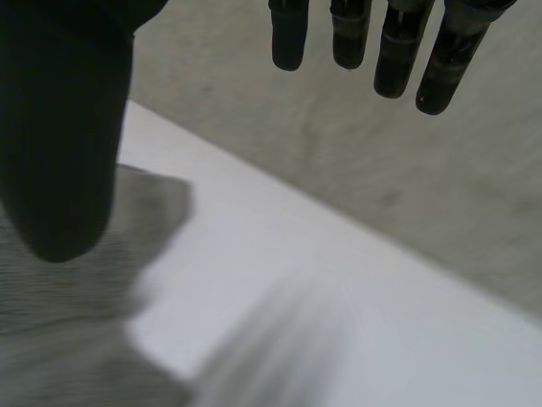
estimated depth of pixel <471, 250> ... 0.627 m
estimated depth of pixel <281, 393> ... 0.379 m
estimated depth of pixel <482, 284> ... 0.633 m
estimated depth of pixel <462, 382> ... 0.453 m
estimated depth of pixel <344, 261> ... 0.585 m
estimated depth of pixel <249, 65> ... 0.715 m
